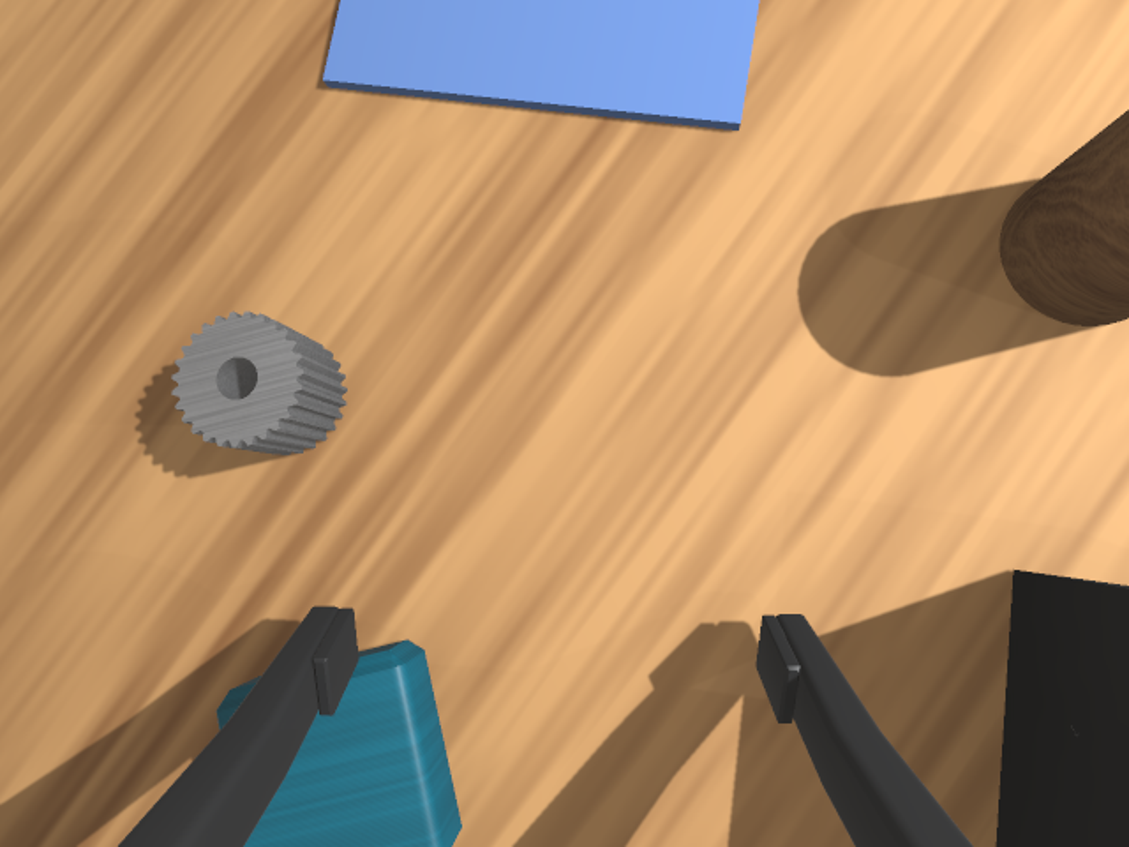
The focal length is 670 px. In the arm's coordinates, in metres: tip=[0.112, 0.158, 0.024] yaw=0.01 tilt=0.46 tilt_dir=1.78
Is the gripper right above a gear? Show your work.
Gear: pixel (281, 394)
Spot straight below the gripper: (563, 625)
Offset right in the image ≈ -0.052 m
Offset up in the image ≈ 0.044 m
Image right, in the arm's axes = (cos(yaw), sin(yaw)) = (cos(0.01), sin(0.01)) = (1.000, 0.010)
Image up, in the arm's axes = (-sin(yaw), cos(yaw)) = (-0.010, 1.000)
Move = offset right × image right + offset up × image up = -0.052 × (1.000, 0.010) + 0.044 × (-0.010, 1.000) = (-0.052, 0.043) m
Goal = tip + move = (0.112, 0.158) + (-0.052, 0.043) = (0.060, 0.201) m
Distance to move = √((-0.052)² + 0.043²) = 0.067 m
Lined up (within 0.02 m)? 0.067 ≥ 0.02, so no
